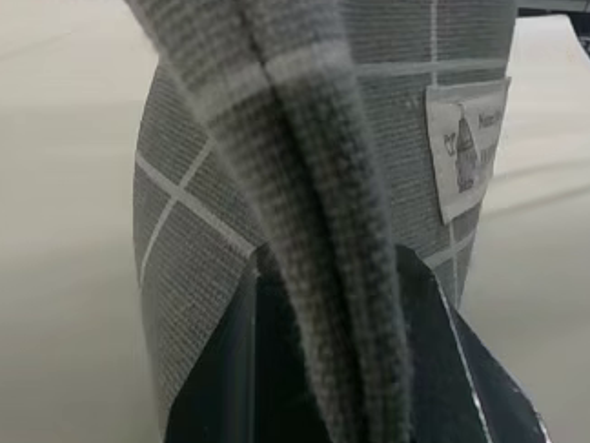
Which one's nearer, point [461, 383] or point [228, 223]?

point [461, 383]

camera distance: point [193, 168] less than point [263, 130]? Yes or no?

no

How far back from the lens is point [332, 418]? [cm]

6.3 cm

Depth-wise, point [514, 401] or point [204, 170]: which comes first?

point [514, 401]

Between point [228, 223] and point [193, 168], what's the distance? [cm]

1.3 cm

